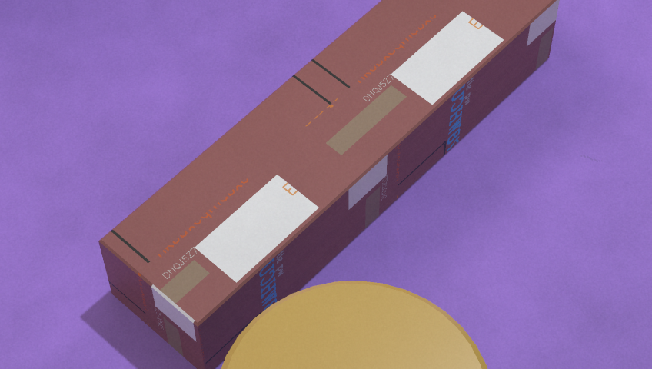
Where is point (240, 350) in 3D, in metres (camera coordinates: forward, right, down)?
(0.423, -0.023, 0.045)

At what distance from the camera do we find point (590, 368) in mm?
544

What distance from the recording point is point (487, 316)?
21.85 inches

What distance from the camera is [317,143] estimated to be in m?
0.549

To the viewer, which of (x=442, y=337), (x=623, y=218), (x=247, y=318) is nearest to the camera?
(x=442, y=337)

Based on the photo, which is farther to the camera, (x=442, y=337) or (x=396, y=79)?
(x=396, y=79)

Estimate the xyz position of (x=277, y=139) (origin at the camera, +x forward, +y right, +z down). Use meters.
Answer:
(0.550, -0.017, -0.016)

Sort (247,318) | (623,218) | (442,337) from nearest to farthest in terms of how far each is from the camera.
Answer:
(442,337) < (247,318) < (623,218)

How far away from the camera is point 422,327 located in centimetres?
42.6

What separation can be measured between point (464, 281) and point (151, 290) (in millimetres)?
115

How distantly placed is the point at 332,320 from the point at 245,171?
0.414 ft

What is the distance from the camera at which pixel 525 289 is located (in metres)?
0.561

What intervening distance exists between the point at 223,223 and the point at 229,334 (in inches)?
1.50

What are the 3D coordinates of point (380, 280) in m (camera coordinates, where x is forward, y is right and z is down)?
(0.563, 0.020, 0.034)

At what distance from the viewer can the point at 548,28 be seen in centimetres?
59.6

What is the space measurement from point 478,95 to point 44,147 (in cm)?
16.5

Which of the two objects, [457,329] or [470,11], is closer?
[457,329]

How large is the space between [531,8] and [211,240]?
152 mm

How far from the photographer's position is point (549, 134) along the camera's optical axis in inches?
23.51

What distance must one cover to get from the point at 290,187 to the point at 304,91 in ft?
0.135

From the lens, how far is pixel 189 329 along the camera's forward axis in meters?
0.520

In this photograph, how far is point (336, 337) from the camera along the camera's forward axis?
42.5 cm
